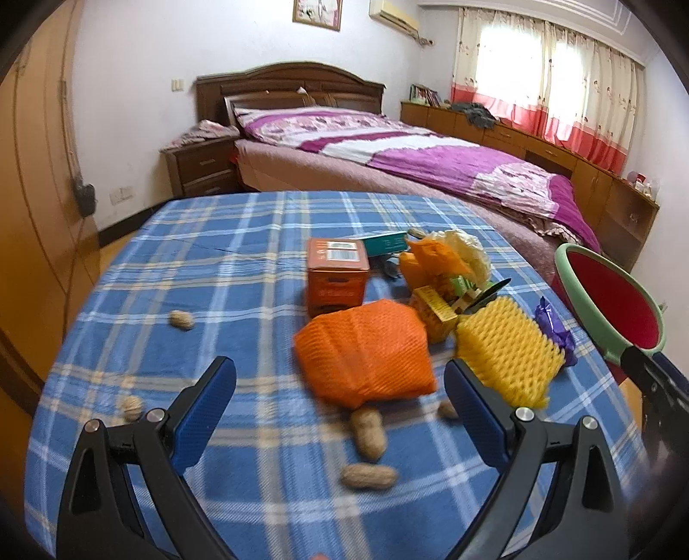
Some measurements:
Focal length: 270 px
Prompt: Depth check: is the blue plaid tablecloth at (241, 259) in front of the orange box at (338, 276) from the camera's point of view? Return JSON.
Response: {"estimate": false}

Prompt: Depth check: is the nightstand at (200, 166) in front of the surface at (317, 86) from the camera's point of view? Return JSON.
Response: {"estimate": true}

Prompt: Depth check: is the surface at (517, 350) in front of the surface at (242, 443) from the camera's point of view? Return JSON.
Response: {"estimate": false}

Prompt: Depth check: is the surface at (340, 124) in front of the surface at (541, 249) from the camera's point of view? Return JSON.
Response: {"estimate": false}

